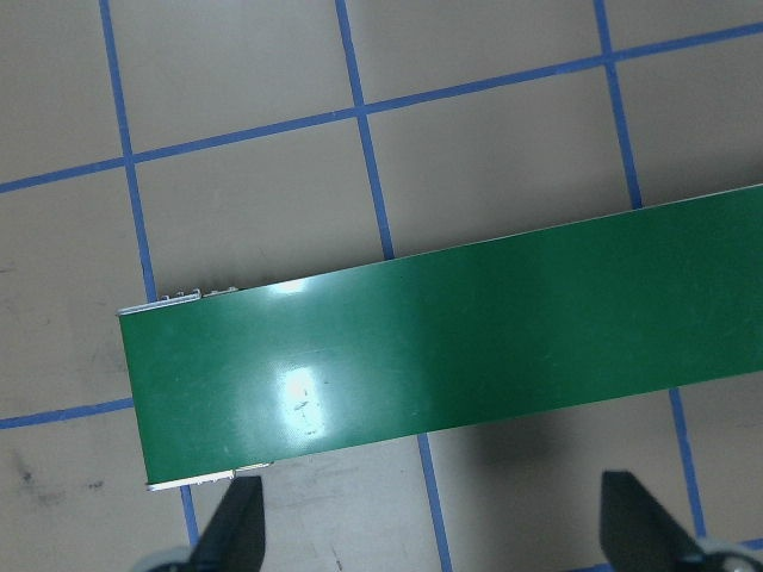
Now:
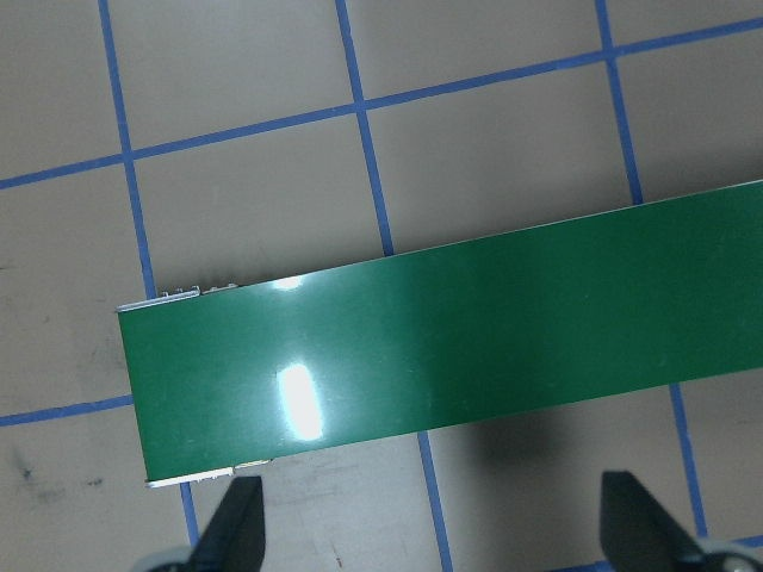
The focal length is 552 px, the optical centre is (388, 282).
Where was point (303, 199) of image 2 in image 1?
[304, 202]
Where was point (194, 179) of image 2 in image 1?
[195, 182]
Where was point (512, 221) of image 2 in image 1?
[511, 224]
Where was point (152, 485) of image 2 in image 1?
[152, 488]
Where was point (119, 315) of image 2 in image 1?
[120, 318]
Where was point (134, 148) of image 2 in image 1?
[135, 151]
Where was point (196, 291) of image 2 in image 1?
[196, 294]
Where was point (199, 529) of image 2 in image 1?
[199, 530]
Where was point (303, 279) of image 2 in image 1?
[303, 282]
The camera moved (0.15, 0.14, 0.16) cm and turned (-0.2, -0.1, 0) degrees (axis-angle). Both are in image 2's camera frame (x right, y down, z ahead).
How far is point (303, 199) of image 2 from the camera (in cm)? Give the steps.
Same point in image 1: (304, 202)
Lens distortion: small
Without the rotation = (304, 202) rotated by (0.2, 0.1, 0) degrees = (305, 200)
Parallax in x = 305 − 303 = 2 px, too small to triangulate
Estimated depth ≈ 54.4 cm
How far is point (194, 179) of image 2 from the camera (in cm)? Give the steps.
Same point in image 1: (195, 182)
Lens distortion: small
Without the rotation = (195, 182) rotated by (0.2, 0.1, 0) degrees = (196, 180)
Parallax in x = 196 − 194 = 2 px, too small to triangulate
Estimated depth ≈ 55.1 cm
